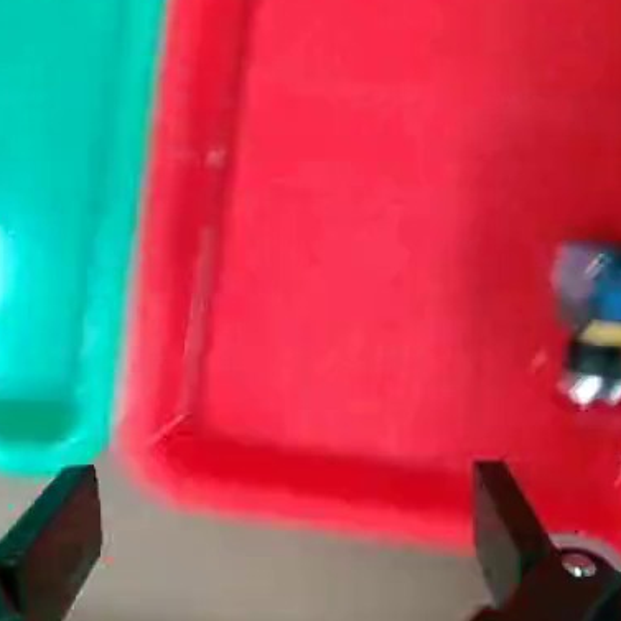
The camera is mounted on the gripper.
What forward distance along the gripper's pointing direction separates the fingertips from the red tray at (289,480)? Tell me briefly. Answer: It's 12.6 centimeters.
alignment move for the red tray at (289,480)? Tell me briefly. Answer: Slide 0.9 centimeters left and 6.8 centimeters down.
